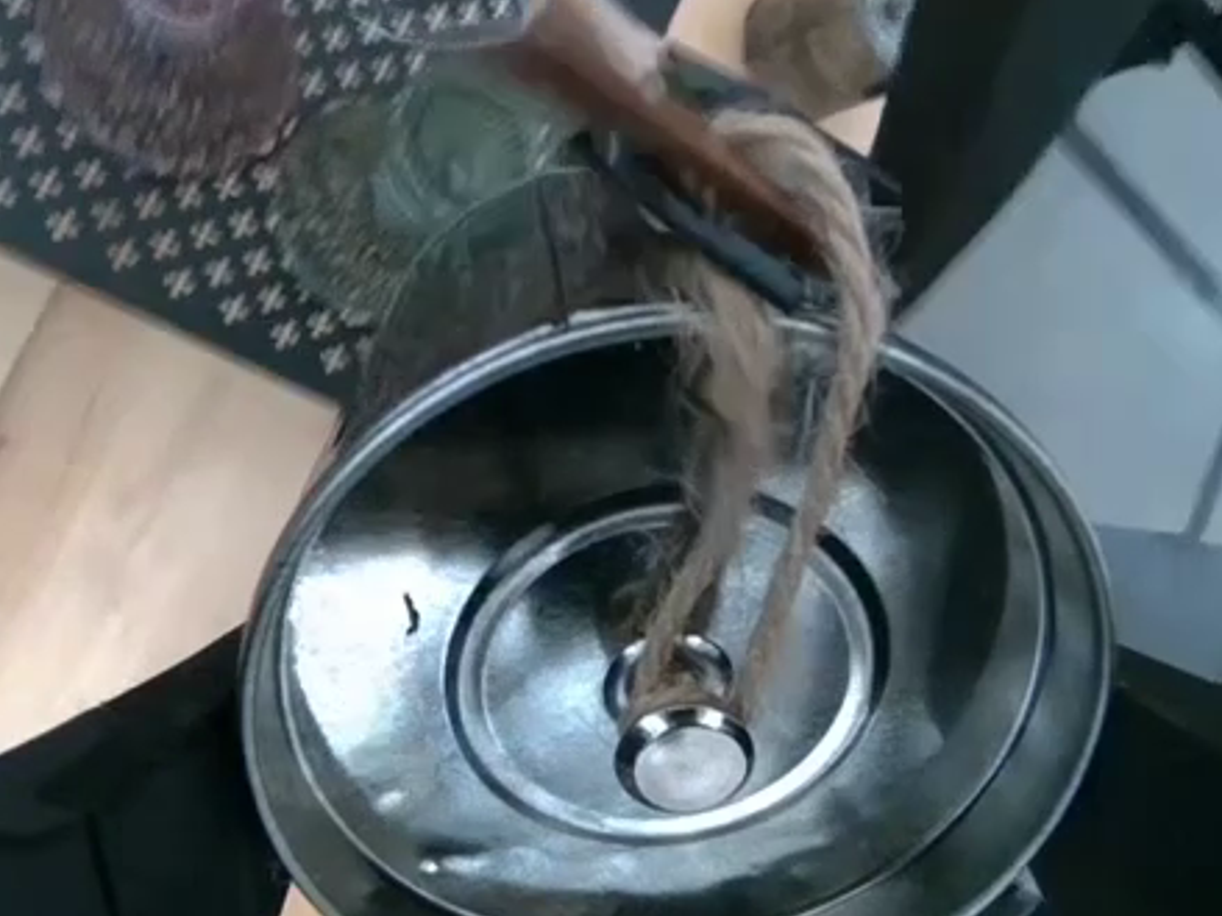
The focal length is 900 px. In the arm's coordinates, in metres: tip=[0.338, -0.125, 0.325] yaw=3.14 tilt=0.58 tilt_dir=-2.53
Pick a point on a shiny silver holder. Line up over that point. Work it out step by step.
Shiny silver holder: at (649, 669)
Where the gripper would land: (658, 642)
Error right in the image ~ -0.014 m
Error up in the image ~ 0.002 m
Image right, in the arm's axes = (cos(yaw), sin(yaw)) = (cos(3.14), sin(3.14)) = (-1.000, 0.002)
Image up, in the arm's axes = (-sin(yaw), cos(yaw)) = (-0.002, -1.000)
Move = error right * image right + error up * image up = -0.014 * (-1.000, 0.002) + 0.002 * (-0.002, -1.000) = (0.014, -0.002) m
New position = tip + move = (0.338, -0.125) + (0.014, -0.002) = (0.352, -0.127) m
Length of the move = sqrt(0.014**2 + (-0.002)**2) = 0.014 m
Lined up before the move (within 0.02 m)? 0.014 < 0.02, so yes
